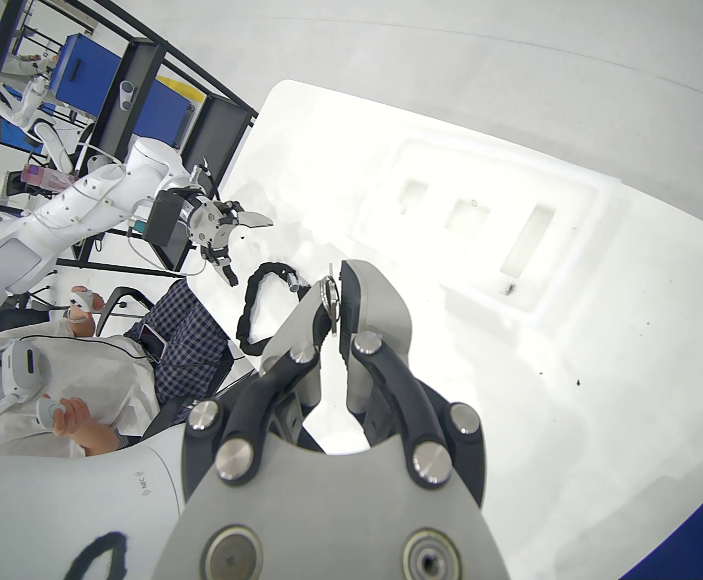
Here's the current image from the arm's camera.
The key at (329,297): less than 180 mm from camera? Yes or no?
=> Yes
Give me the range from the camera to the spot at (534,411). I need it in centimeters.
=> 33.4 cm
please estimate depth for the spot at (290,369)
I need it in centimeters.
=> 8.3 cm
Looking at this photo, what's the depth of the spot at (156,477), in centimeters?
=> 37.6 cm
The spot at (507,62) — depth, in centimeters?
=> 91.4 cm
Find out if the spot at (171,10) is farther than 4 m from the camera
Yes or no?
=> No
